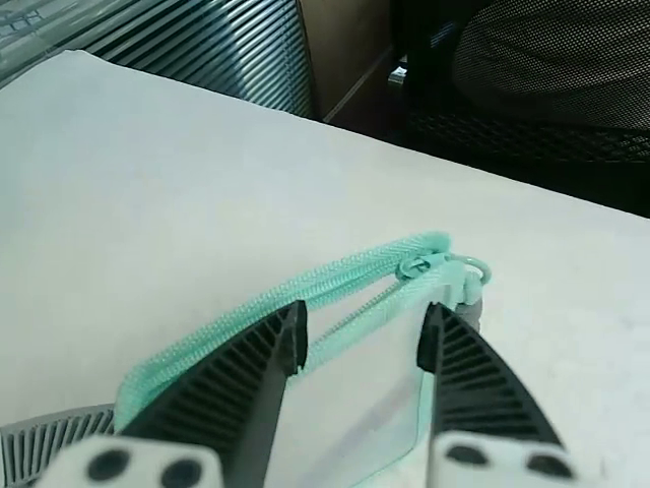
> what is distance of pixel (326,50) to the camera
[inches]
Somewhere near 49.2 inches.
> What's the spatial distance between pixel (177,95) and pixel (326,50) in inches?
They're about 31.9 inches apart.
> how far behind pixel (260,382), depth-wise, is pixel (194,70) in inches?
The gap is 30.5 inches.
